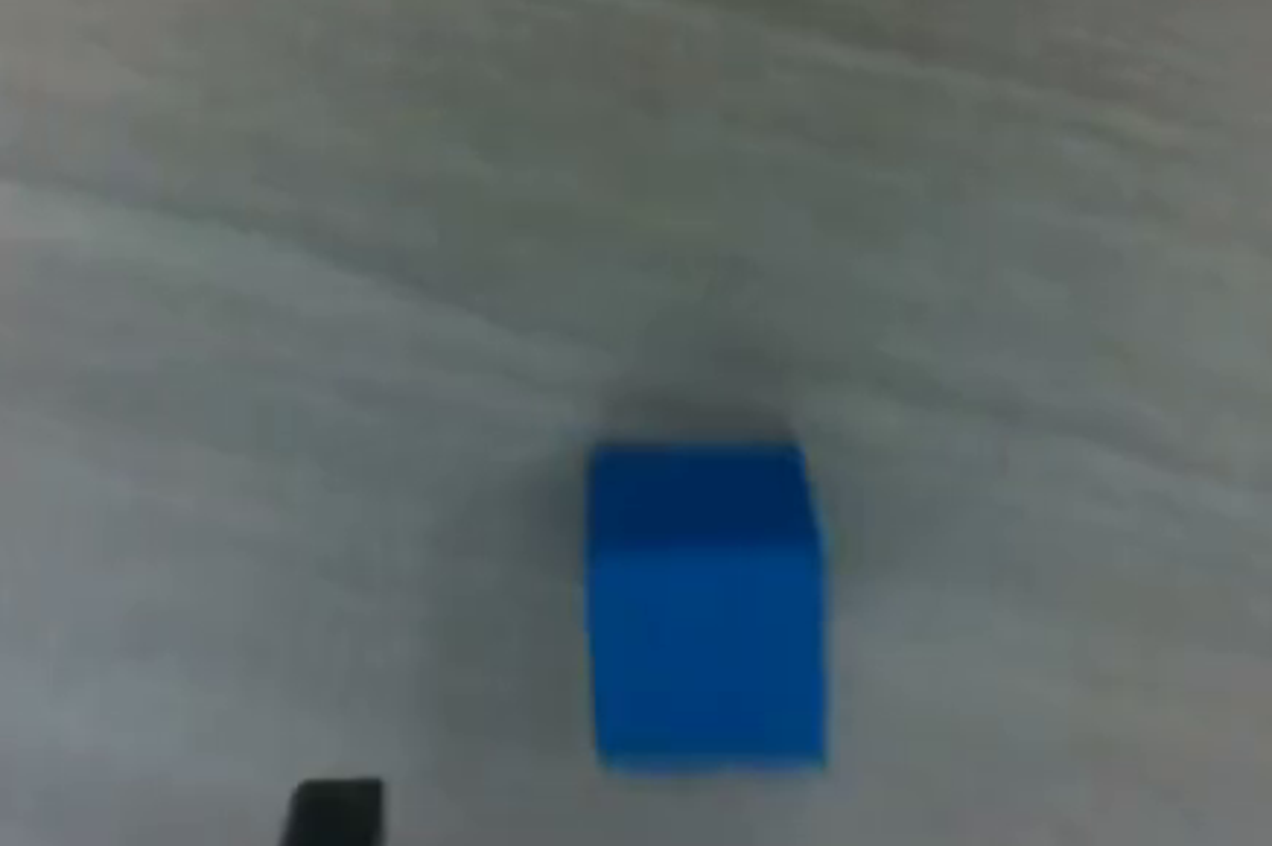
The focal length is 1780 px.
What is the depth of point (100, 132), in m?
0.208
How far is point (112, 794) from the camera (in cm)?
23.0
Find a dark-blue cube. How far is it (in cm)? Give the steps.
Location: (710, 660)
Edges: (703, 445), (710, 766)
Span in pixels = sqrt((710 - 703)^2 + (766 - 445)^2) = 321 px
Real span ≈ 3.7 cm
Distance = focal length * real span / span in pixels = 1780 * 3.7 / 321 = 20.5 cm
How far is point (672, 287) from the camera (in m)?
0.208
